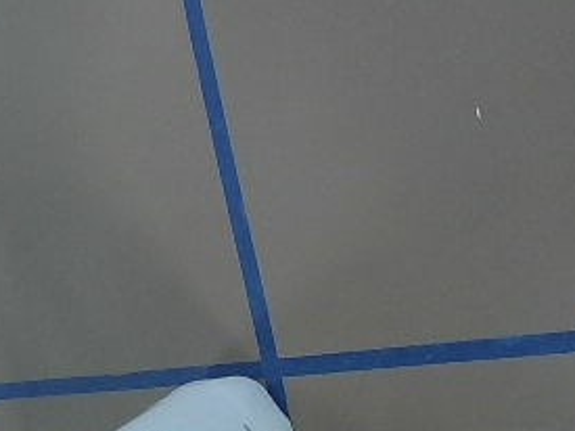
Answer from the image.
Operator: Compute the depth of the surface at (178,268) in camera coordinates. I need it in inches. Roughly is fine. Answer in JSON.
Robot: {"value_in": 21}
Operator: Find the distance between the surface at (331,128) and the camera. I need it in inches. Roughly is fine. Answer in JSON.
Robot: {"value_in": 19}
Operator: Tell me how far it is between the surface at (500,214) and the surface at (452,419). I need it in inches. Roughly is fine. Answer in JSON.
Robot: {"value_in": 4}
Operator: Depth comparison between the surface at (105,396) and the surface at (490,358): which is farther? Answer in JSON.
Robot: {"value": "surface at (105,396)"}
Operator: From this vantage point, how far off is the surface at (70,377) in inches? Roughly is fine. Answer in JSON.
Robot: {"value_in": 22}
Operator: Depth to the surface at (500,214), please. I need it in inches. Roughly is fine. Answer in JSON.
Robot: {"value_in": 18}
